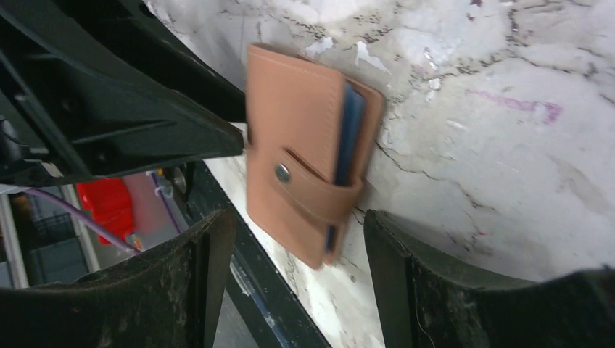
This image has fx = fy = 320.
how much further does the gripper need to advance to be level with the card holder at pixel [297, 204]
Reply in plain English.
About 8 mm, forward only.
